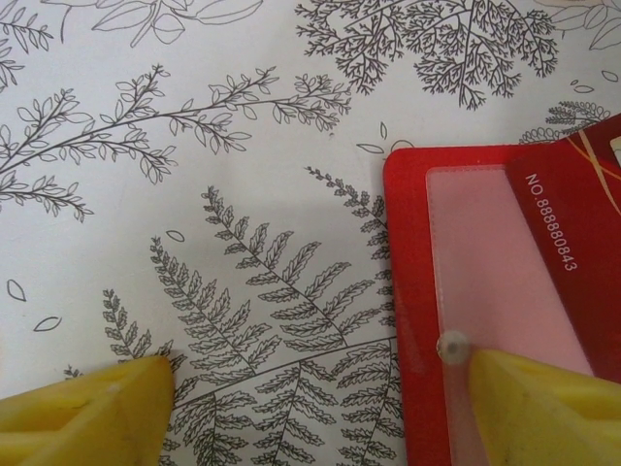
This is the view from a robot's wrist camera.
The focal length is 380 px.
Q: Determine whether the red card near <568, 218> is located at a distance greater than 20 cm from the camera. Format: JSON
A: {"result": false}
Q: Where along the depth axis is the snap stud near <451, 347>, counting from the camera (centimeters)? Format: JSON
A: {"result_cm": 9.8}
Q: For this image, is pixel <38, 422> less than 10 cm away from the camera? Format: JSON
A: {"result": true}
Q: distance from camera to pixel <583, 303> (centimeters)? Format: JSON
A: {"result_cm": 9.6}
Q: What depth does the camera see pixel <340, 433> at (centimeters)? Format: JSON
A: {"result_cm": 9.6}
